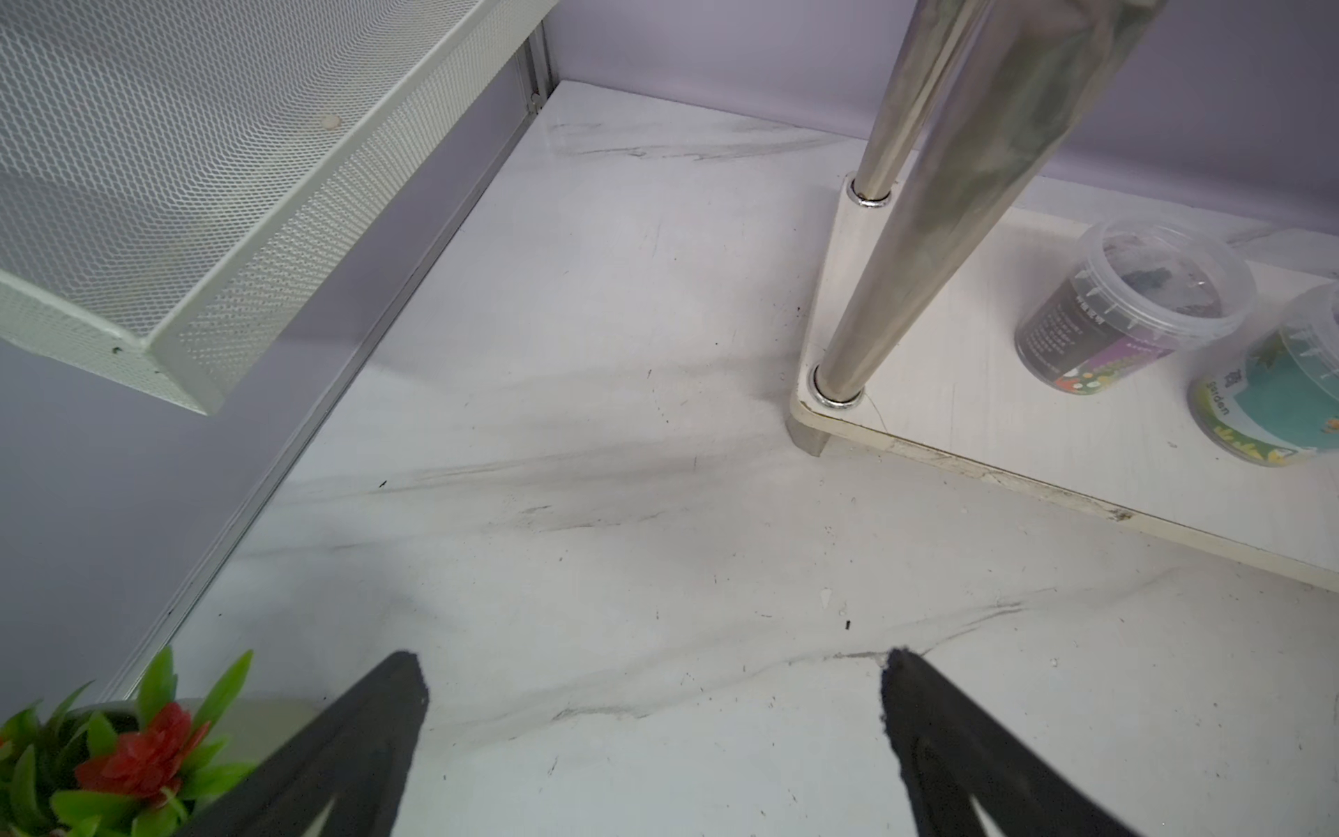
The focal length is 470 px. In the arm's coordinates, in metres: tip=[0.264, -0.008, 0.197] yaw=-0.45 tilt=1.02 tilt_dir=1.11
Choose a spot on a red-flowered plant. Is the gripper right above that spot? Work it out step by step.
Red-flowered plant: pixel (131, 753)
Going straight down, the gripper lands at: (653, 704)
Error right in the image: about -0.163 m
Error up in the image: about -0.014 m
Image right, in the arm's axes = (cos(yaw), sin(yaw)) = (cos(-0.45), sin(-0.45)) = (0.900, -0.435)
Image up, in the arm's axes = (-sin(yaw), cos(yaw)) = (0.435, 0.900)
Move = error right * image right + error up * image up = -0.163 * (0.900, -0.435) + (-0.014) * (0.435, 0.900) = (-0.153, 0.058) m
New position = tip + move = (0.264, -0.008) + (-0.153, 0.058) = (0.111, 0.050) m
Length of the move = sqrt((-0.153)^2 + 0.058^2) = 0.164 m
Lined up (within 0.02 m)? 0.164 >= 0.02, so no
